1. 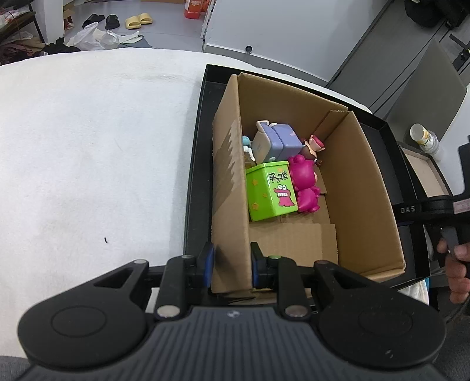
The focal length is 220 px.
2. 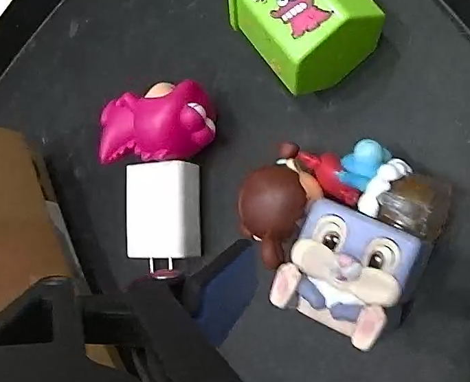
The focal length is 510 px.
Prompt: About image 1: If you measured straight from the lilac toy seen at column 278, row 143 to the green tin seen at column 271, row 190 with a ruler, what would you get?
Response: Just about 6.4 centimeters.

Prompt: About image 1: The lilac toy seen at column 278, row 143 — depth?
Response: Close to 23.1 centimeters.

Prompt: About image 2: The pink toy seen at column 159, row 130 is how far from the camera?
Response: It's about 24.3 centimeters away.

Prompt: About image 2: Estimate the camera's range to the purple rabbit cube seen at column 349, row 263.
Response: Roughly 17.8 centimeters from the viewpoint.

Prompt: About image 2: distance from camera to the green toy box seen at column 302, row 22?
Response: Close to 19.3 centimeters.

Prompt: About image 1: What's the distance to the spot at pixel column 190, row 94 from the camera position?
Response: The camera is 30.3 centimeters from the spot at pixel column 190, row 94.

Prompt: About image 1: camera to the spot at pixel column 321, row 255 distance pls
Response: It's 23.0 centimeters away.

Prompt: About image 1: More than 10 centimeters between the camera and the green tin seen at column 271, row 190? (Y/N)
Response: Y

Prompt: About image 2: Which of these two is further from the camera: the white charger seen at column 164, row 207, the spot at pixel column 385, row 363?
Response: I'd go with the white charger seen at column 164, row 207.

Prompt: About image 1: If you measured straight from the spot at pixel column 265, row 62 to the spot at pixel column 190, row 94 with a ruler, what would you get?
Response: I get 120.5 centimeters.

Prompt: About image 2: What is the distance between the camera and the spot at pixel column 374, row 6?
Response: About 19.5 centimeters from the camera.

